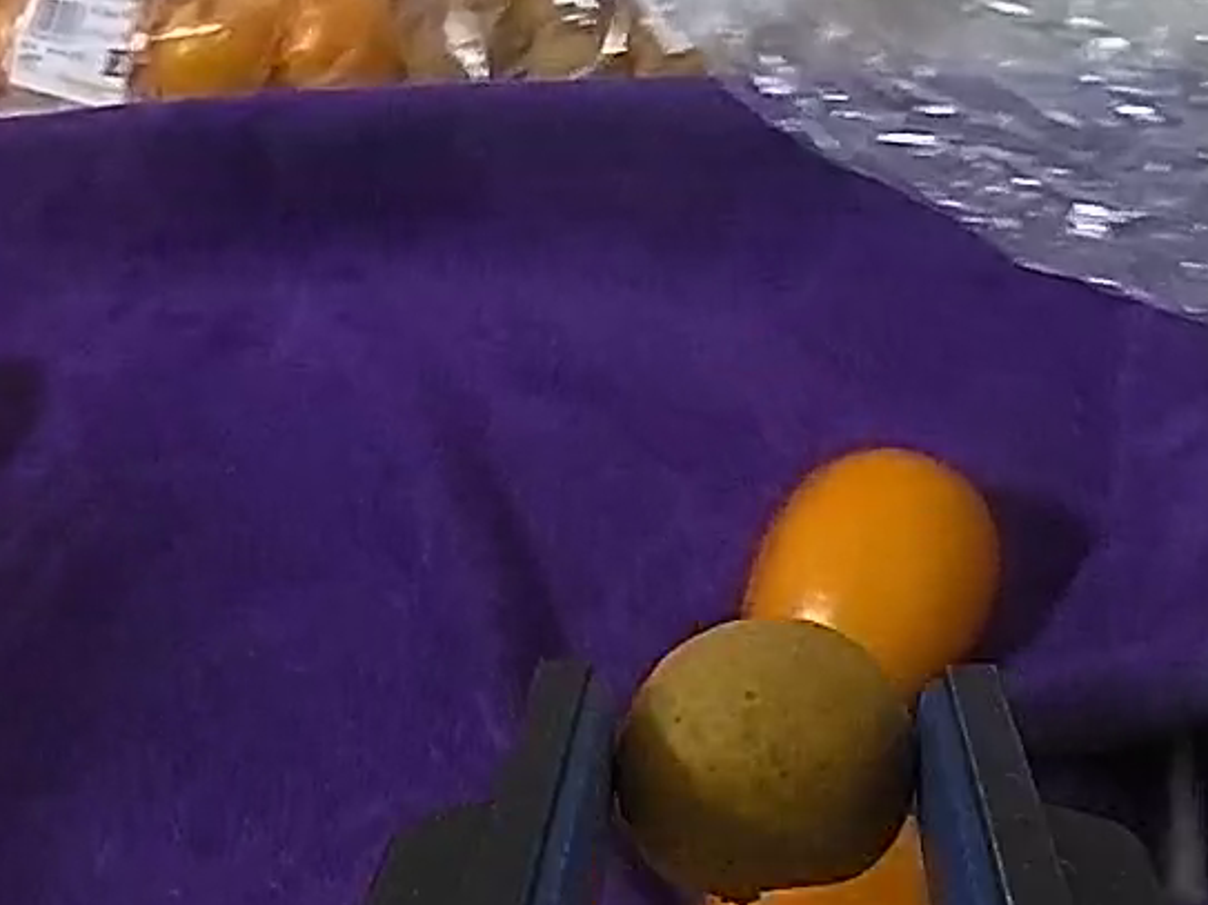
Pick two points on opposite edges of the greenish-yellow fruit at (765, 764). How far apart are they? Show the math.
Physical size ≈ 2.5 cm
Edges: (765, 619), (765, 894)
Size in the image = 894 - 619 = 275 px
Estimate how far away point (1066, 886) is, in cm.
8.3
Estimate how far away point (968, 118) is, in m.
0.23
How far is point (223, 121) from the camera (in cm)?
26.6
